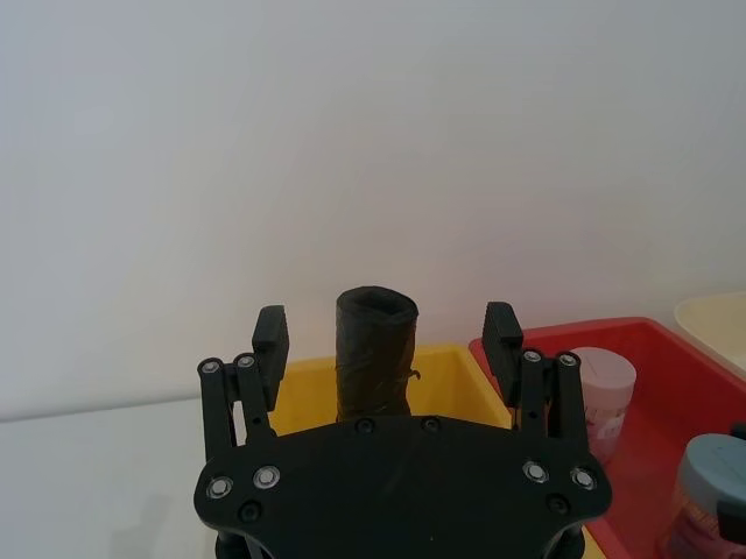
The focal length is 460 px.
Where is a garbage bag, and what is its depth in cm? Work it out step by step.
Position in the image: (377, 317)
Endpoints: (336, 353), (413, 353)
Span in the image = 413 - 336 = 77 px
Actual span ≈ 4.7 cm
Distance from the camera = focal length · actual span / span in the image = 460 · 4.7 / 77 = 28.1 cm
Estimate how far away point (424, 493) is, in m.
0.10
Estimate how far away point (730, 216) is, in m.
0.49
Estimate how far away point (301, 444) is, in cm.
11.1
